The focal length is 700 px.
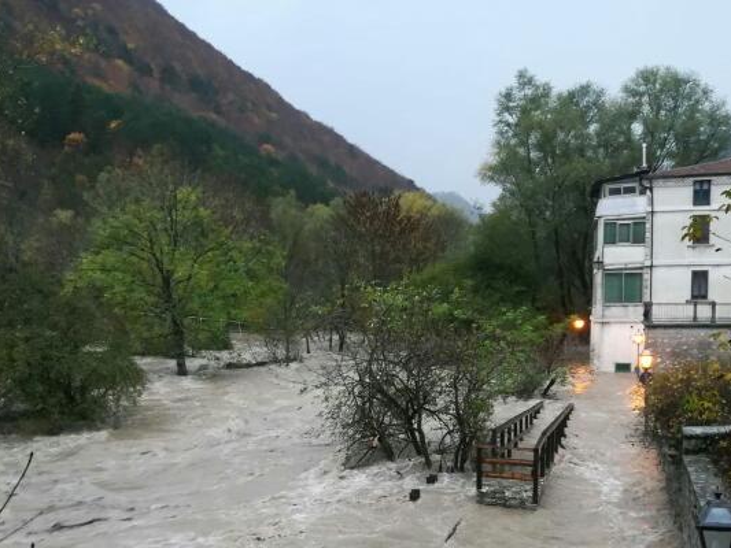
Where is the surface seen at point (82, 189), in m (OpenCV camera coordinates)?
(-30.57, -9.13, 73.79)

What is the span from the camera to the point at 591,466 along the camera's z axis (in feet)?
42.4

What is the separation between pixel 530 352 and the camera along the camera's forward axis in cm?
2058

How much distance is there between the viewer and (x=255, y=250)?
35753 millimetres

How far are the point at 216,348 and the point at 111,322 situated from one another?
11123 millimetres

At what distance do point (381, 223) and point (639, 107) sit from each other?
615 inches

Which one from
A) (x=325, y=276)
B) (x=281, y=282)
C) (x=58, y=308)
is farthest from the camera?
(x=325, y=276)

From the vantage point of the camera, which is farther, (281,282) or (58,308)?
(281,282)

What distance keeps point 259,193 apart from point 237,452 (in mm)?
61987

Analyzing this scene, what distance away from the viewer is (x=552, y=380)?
2189 cm

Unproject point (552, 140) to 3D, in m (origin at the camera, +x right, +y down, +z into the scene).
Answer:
(10.17, -7.32, 38.87)

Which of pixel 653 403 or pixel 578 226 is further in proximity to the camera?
pixel 578 226

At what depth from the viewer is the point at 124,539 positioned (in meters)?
9.91

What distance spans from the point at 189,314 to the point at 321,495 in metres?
19.8

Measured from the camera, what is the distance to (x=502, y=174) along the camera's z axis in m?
39.9

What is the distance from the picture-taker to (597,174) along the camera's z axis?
36.8 metres

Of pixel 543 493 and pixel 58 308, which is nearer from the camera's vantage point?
pixel 543 493

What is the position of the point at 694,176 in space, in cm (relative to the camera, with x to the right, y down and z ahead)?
(1348, -403, 2954)

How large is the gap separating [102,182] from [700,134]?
146 ft

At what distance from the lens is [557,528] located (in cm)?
949

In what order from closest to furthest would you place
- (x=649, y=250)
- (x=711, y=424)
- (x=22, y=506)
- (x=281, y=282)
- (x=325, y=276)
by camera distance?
(x=711, y=424) < (x=22, y=506) < (x=649, y=250) < (x=281, y=282) < (x=325, y=276)

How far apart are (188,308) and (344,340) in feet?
56.5

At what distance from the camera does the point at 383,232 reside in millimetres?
41450
